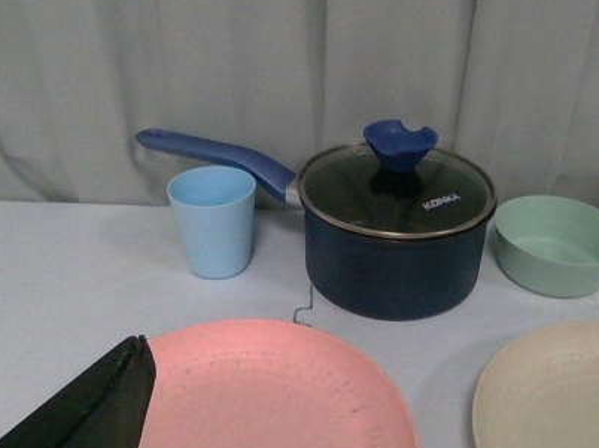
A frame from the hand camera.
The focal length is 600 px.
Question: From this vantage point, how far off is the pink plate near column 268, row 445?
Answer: About 38.7 centimeters

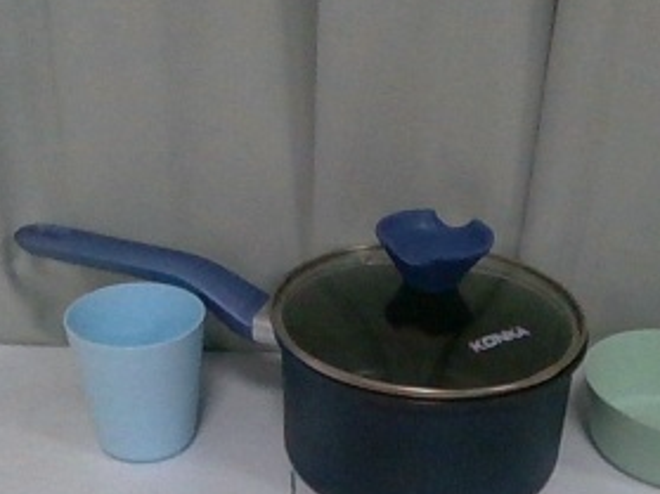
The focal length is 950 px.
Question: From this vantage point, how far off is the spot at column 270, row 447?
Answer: About 54.7 centimeters

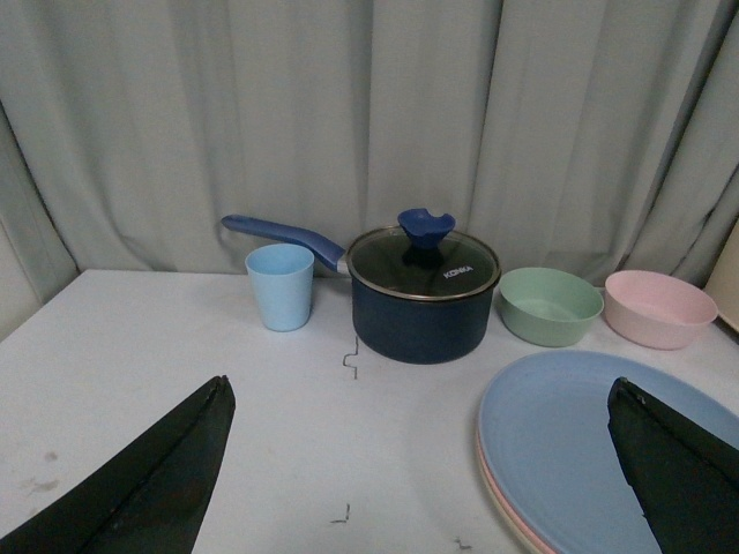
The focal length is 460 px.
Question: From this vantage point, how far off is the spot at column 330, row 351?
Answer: About 51.4 centimeters

